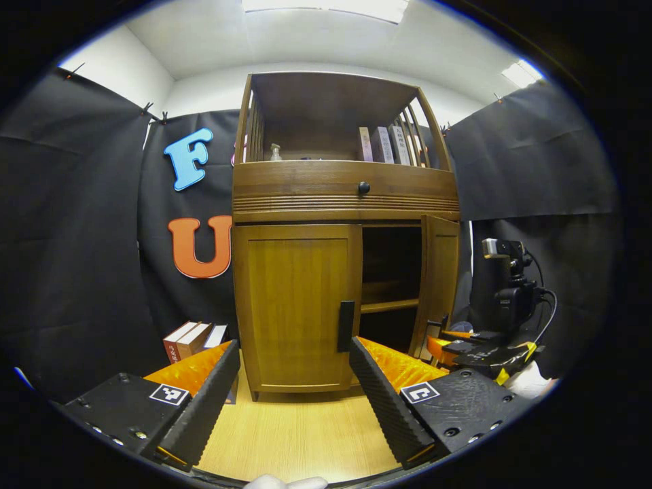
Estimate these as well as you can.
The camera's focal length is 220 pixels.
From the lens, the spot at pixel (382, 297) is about 0.55 m away.
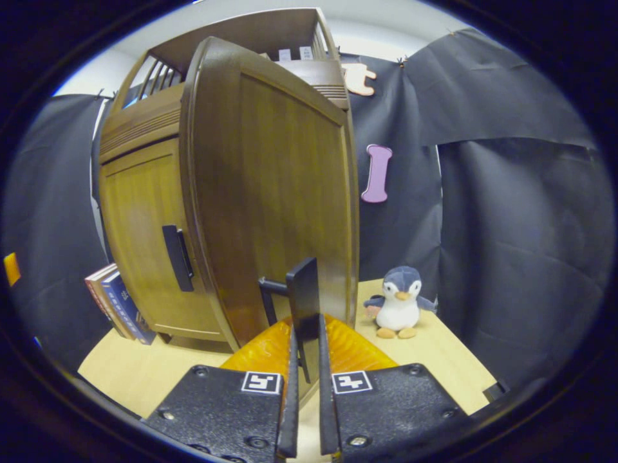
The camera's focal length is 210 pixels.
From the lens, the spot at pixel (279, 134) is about 0.16 m away.
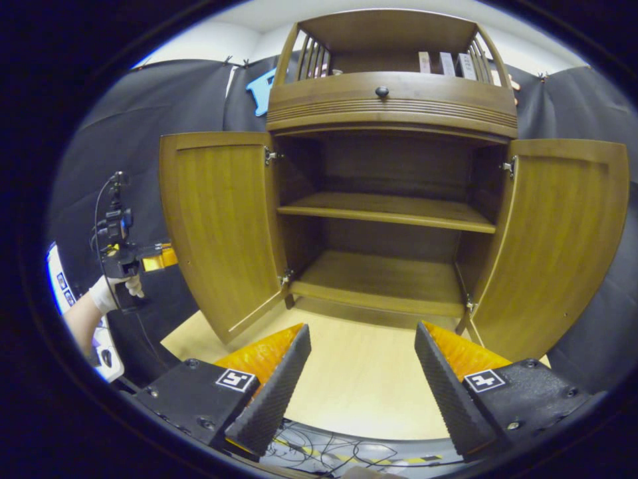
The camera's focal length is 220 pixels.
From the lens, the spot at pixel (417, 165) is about 0.66 m away.
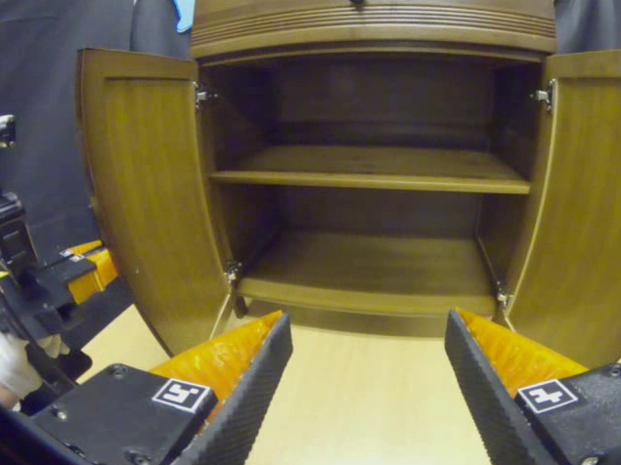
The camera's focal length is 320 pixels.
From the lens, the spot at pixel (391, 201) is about 0.84 m away.
